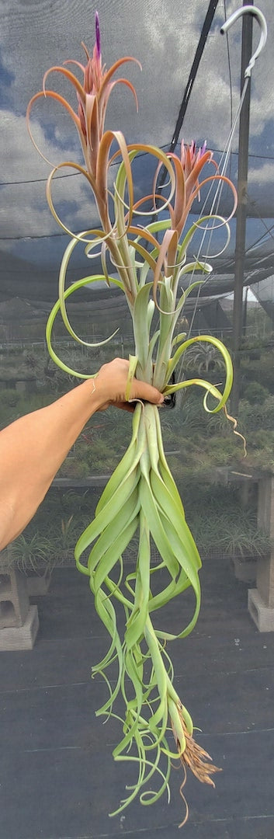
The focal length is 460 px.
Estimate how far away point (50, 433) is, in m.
0.610
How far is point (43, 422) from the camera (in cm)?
61.1
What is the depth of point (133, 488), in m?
0.720
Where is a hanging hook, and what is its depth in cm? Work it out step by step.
Pixel: (261, 27)
Edge pixels: (244, 6), (251, 74)
Apparent size = √((251 − 244)² + (74 − 6)²) = 68 px
Physical size ≈ 8.5 cm
Depth = focal length × physical size / apparent size = 460 × 8.5 / 68 = 57.5 cm
